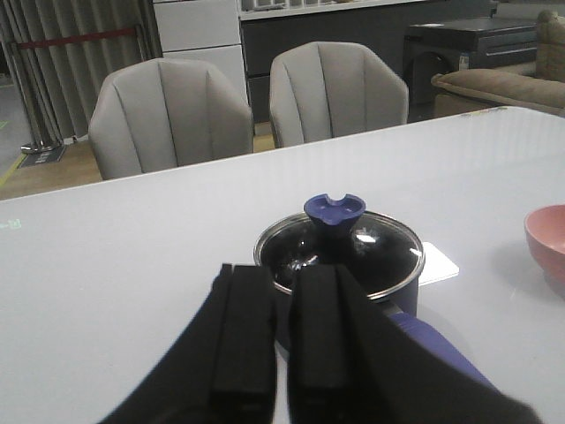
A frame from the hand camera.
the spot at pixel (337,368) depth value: 8.4 cm
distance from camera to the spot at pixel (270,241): 47.9 cm
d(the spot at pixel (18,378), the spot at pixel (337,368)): 47.4 cm
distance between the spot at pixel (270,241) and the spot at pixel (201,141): 98.7 cm
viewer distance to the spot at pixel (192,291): 54.3 cm
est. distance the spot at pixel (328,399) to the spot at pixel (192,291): 48.5 cm
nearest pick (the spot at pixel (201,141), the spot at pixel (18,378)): the spot at pixel (18,378)
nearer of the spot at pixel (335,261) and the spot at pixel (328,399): the spot at pixel (328,399)
